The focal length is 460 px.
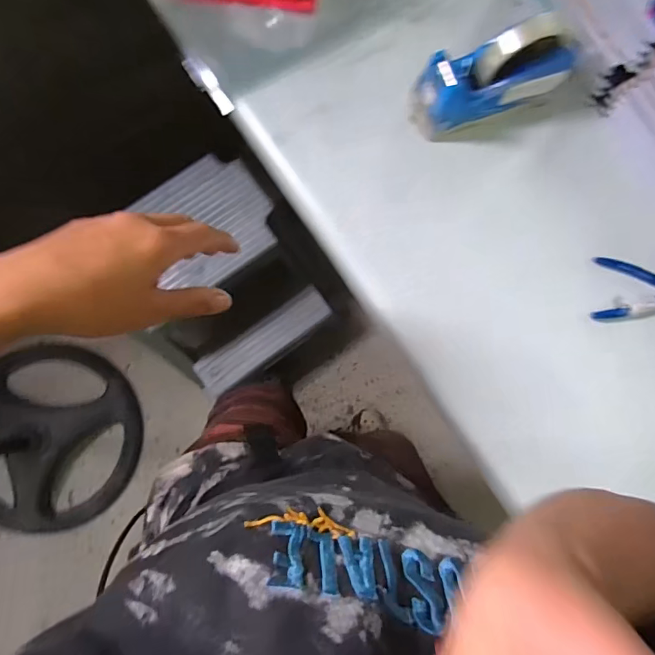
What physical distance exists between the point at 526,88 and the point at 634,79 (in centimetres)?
10.7

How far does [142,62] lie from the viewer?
95.2 centimetres

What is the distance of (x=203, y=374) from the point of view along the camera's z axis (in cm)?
112.6

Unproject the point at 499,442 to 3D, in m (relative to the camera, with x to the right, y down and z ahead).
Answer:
(0.187, 0.124, 0.495)

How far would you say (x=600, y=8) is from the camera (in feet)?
1.460

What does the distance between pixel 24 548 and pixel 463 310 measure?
1330 millimetres

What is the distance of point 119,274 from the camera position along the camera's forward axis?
26.2 centimetres

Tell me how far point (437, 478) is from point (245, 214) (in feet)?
2.758

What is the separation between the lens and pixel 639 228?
50.6 cm

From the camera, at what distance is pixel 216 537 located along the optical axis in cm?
23.5

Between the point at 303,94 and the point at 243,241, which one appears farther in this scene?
the point at 243,241

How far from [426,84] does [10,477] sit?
4.416 feet

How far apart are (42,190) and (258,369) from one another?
594 millimetres

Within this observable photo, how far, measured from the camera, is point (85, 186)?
101.8 cm

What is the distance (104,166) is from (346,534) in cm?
101.9

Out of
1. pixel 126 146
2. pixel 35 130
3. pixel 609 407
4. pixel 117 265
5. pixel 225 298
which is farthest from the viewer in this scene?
pixel 126 146

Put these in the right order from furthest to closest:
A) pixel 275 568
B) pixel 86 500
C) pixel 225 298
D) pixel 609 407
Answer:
pixel 86 500 → pixel 609 407 → pixel 225 298 → pixel 275 568

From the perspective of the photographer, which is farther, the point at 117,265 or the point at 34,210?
the point at 34,210

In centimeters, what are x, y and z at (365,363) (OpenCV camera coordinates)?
(11.2, 10.1, 130.1)

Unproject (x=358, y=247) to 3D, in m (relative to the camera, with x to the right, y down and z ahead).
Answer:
(0.036, -0.089, 0.502)

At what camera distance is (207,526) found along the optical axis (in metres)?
0.259

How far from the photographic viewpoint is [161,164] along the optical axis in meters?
1.076

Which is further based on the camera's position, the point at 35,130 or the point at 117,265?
the point at 35,130
